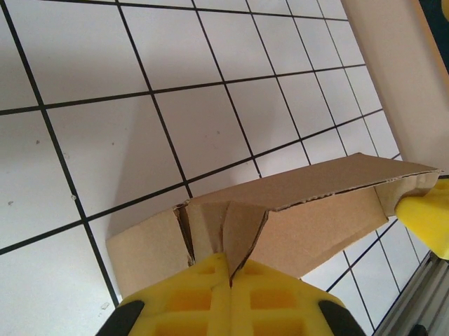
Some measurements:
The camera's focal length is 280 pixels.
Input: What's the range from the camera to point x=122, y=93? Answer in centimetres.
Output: Depth: 26.8 centimetres.
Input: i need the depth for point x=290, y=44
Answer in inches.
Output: It's roughly 17.4 inches from the lens.
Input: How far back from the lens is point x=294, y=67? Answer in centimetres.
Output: Depth: 43.5 centimetres.
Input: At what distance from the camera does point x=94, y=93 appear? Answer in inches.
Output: That's 10.0 inches.
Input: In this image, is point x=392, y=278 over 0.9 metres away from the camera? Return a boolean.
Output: false
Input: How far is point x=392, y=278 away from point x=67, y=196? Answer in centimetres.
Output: Somewhere around 49.6 centimetres.
